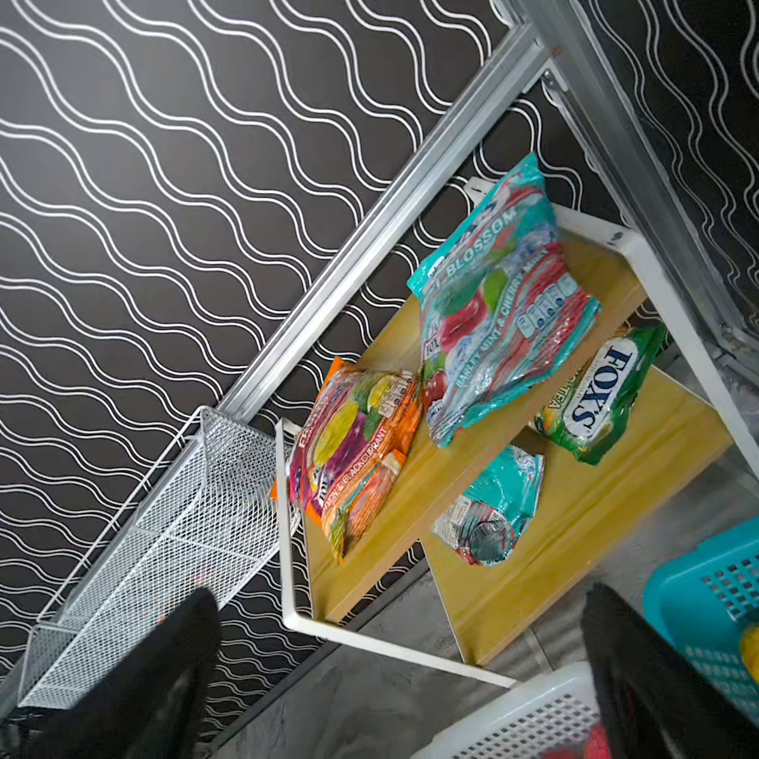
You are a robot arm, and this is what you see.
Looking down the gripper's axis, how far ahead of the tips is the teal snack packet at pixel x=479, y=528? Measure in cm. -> 23.5
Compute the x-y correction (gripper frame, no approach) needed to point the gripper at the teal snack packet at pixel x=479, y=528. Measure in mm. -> right 77, down 223
